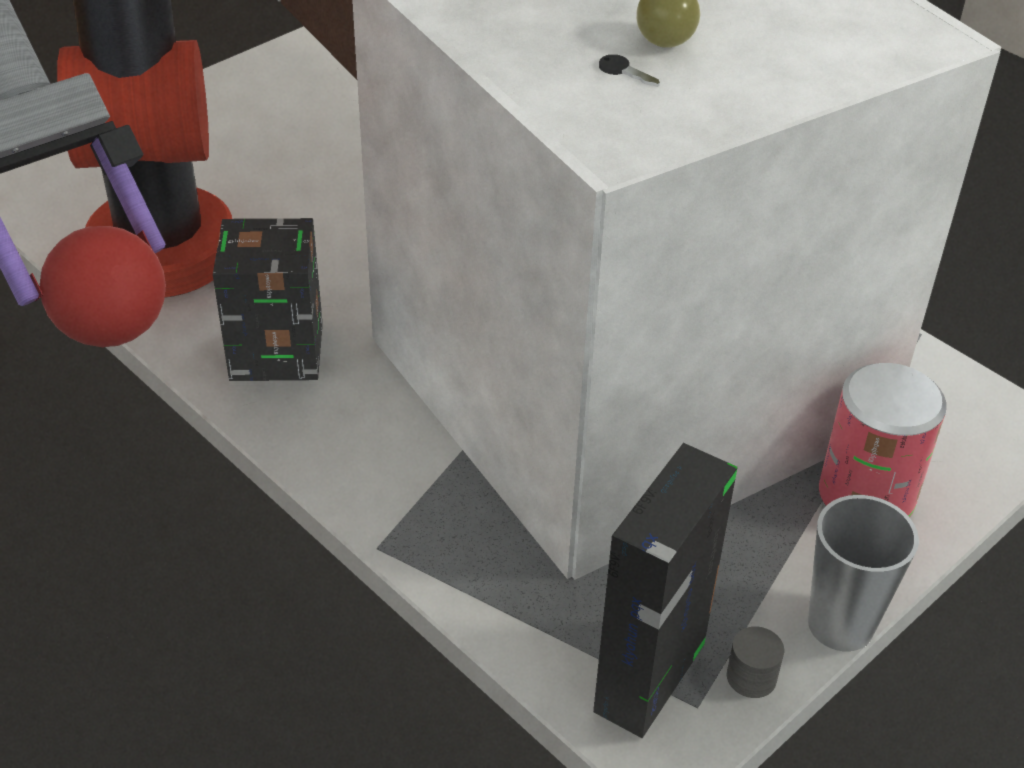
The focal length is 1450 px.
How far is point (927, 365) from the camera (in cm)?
122.7
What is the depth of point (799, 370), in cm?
104.1
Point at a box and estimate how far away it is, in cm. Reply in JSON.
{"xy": [269, 299], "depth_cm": 113.6}
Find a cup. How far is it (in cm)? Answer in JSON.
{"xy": [849, 586], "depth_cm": 95.3}
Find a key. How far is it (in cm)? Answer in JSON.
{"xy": [623, 67], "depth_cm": 90.5}
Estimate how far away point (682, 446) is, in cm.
89.6
